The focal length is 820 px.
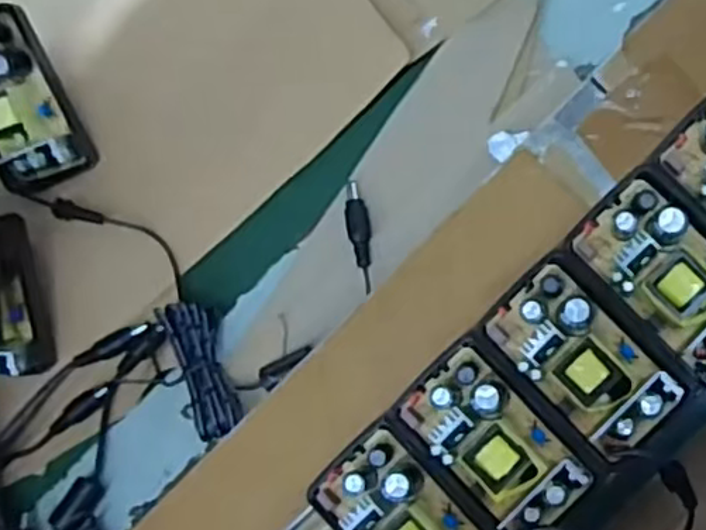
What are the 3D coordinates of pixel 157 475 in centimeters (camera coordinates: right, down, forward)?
(-9.5, 10.6, 43.2)

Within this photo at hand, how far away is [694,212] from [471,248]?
3.63 inches

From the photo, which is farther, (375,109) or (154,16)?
(154,16)

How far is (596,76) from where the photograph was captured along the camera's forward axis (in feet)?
1.108

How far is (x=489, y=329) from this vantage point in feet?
1.072

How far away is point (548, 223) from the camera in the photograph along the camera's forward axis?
0.337 m

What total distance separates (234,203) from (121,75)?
86 mm

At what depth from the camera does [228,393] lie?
40.6cm

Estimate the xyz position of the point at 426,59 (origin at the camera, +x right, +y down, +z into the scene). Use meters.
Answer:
(0.037, -0.098, 0.406)

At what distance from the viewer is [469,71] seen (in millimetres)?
396

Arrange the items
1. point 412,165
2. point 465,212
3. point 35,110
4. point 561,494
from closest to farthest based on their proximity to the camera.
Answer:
1. point 561,494
2. point 465,212
3. point 412,165
4. point 35,110

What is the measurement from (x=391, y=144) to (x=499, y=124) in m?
0.053

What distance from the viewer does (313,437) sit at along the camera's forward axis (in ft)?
1.161

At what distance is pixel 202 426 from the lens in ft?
1.327

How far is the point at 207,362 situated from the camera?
412 millimetres

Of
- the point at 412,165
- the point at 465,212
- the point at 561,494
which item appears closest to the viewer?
the point at 561,494

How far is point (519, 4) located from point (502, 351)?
17.1cm

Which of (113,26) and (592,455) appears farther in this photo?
(113,26)

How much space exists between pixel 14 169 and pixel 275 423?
193mm

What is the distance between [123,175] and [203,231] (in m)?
0.050

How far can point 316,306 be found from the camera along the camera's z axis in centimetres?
40.4

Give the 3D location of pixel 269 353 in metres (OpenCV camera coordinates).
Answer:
(-0.038, 0.043, 0.408)

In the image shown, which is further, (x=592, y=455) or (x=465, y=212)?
(x=465, y=212)
